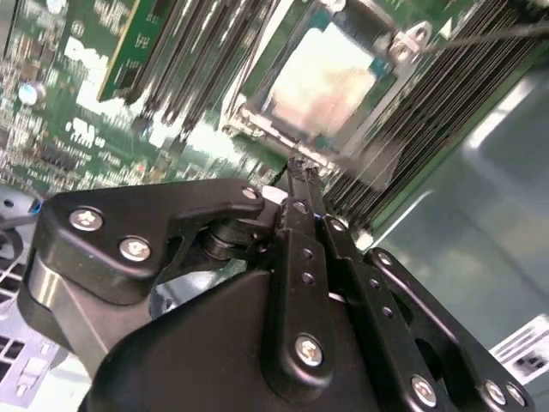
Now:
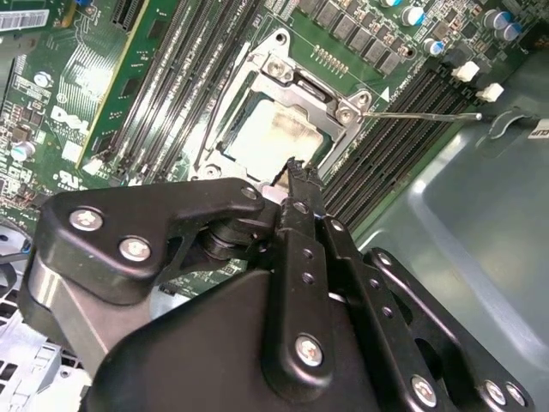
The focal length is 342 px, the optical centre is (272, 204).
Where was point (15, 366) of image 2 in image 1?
[22, 345]
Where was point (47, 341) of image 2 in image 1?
hidden
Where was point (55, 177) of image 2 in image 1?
[68, 127]
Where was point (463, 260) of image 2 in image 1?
[546, 210]
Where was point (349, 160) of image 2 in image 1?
[400, 109]
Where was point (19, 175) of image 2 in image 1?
[27, 124]
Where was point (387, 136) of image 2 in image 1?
[444, 80]
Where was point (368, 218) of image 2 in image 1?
[415, 179]
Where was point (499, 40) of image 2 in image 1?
out of view
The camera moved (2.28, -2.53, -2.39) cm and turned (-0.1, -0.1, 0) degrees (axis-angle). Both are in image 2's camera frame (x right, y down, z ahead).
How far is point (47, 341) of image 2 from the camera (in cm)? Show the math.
In image 1: hidden, so can't triangulate
Depth by eye ~ 24.3 cm
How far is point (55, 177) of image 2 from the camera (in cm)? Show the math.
In image 1: (68, 127)
Lens distortion: small
Without the rotation = (68, 127) rotated by (0.1, 0.1, 0) degrees = (69, 126)
Disparity in y = 126 - 177 = -51 px
Pixels from centre = 126 - 204 = -78 px
Depth = (focal length * move down - pixels from centre * move ahead) / disparity = (342 * (-2.53) - (-78) * (-2.39)) / (-51) = (-865.26 - 186.42) / (-51) = -1051.68 / (-51) = 20.6 cm
